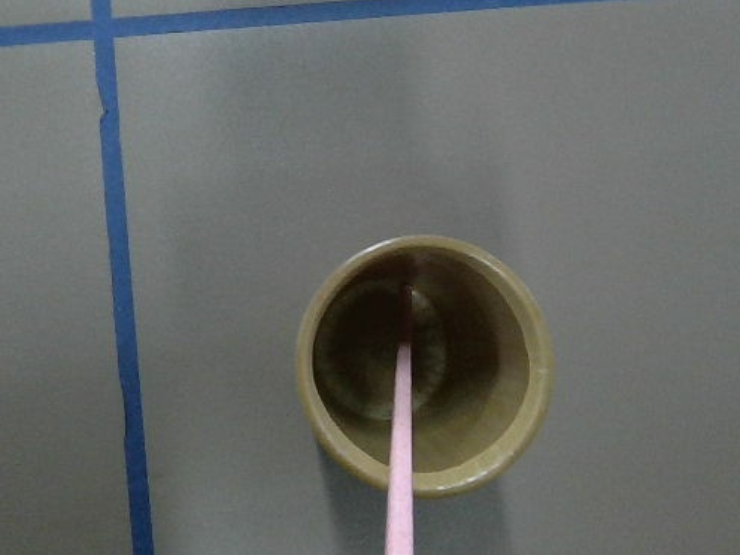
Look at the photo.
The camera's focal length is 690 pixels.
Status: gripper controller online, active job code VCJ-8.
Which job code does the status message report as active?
VCJ-8

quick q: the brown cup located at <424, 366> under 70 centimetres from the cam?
Yes

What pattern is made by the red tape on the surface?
The tape is blue, crossing lines

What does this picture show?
A round, brownish-yellow cup seen from above on a gray surface marked with blue tape, with a thin pink strip extending over its opening.

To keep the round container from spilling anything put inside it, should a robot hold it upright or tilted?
Upright

